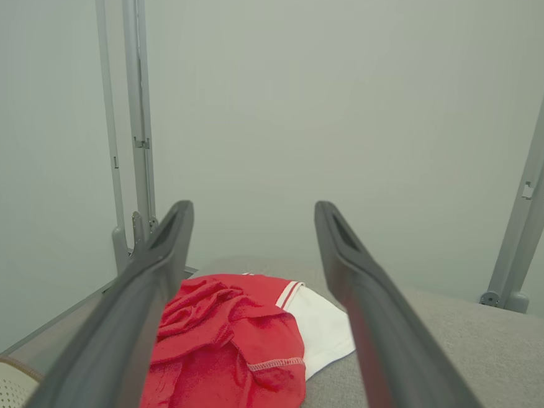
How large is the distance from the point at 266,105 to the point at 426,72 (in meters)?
0.363

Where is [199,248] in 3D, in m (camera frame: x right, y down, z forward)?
(-0.239, 0.148, 0.994)

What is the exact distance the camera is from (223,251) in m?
0.966

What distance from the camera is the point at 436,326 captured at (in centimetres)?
41.5

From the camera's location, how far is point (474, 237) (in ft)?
2.370

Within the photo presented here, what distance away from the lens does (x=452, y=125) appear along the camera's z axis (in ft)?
2.193

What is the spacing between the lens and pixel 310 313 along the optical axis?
417 millimetres

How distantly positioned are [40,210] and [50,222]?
44 millimetres

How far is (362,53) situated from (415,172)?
29.4 centimetres

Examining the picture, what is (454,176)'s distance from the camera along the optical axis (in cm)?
69.7

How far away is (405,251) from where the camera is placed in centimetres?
78.1

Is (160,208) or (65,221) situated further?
(160,208)

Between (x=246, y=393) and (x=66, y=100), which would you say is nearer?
(x=246, y=393)

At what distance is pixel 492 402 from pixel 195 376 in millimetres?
296

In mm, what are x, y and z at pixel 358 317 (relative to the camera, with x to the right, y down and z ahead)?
(20, 27, 75)

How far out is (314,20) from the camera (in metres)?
0.688

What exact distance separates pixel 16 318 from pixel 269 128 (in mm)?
762

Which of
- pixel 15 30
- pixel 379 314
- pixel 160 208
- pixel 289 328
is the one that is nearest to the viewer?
pixel 379 314

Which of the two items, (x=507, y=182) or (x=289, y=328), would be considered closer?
(x=289, y=328)

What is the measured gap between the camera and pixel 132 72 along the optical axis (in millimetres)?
822

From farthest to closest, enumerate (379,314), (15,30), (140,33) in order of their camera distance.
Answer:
(140,33) > (15,30) > (379,314)

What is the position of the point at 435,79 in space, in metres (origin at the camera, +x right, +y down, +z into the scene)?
(0.342, -0.261, 0.652)

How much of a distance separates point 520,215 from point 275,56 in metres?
0.652
